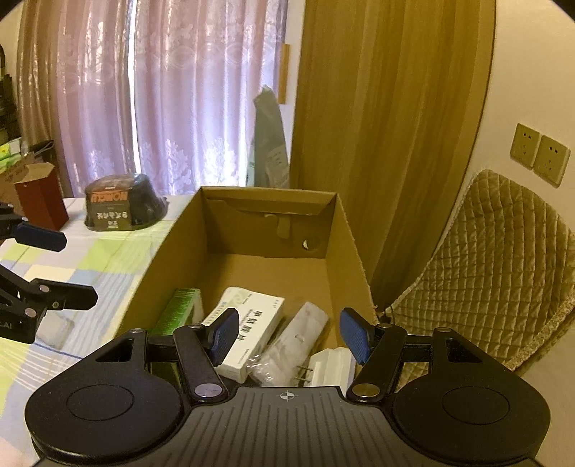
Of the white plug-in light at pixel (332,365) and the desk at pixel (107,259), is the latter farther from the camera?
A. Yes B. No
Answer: A. Yes
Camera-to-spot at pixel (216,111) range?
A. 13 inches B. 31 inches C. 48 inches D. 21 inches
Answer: C. 48 inches
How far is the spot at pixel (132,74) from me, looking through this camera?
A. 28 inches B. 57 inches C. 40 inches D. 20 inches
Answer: C. 40 inches
